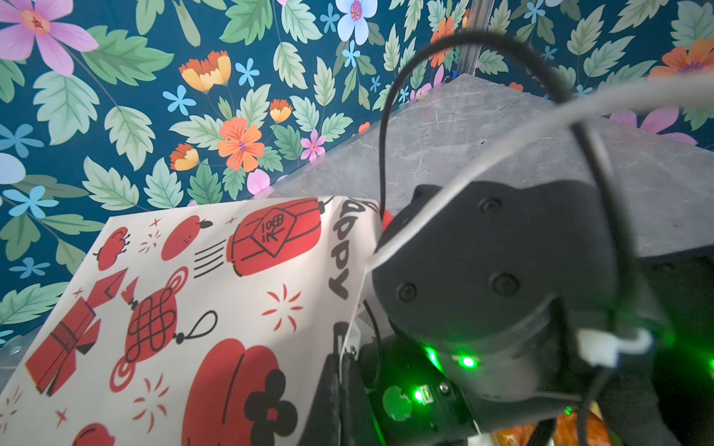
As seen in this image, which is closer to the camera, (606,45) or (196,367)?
(196,367)

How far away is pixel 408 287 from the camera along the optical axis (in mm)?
81

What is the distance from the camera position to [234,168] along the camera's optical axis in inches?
15.74

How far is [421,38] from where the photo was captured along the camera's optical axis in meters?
0.51

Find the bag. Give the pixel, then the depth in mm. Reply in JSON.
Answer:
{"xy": [193, 309], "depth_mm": 148}

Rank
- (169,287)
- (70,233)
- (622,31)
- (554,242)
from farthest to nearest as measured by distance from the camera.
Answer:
(622,31) > (70,233) > (169,287) > (554,242)

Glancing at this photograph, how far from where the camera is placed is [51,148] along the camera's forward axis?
10.30 inches

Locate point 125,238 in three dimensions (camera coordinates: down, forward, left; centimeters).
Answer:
(1.0, 21.5, 18.8)

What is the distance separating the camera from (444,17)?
518 millimetres

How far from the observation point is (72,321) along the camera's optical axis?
185mm

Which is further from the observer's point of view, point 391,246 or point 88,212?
point 88,212

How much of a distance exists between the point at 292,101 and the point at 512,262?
16.20 inches

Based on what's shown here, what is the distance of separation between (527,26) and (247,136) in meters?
0.62

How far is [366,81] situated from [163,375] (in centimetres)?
50.2

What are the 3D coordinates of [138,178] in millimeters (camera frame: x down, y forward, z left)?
(-59, 325, 267)

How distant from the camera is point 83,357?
0.16m

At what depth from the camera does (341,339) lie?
0.338ft

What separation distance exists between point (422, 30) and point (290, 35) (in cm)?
30.0
